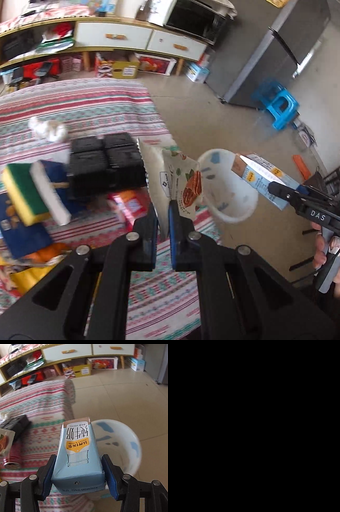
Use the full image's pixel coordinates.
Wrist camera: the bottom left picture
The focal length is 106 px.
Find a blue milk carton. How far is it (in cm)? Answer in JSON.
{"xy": [78, 453], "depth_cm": 10.3}
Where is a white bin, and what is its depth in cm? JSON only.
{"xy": [129, 439], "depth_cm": 27.8}
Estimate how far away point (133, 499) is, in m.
0.050
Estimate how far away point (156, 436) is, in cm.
55.0
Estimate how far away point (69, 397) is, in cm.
41.7
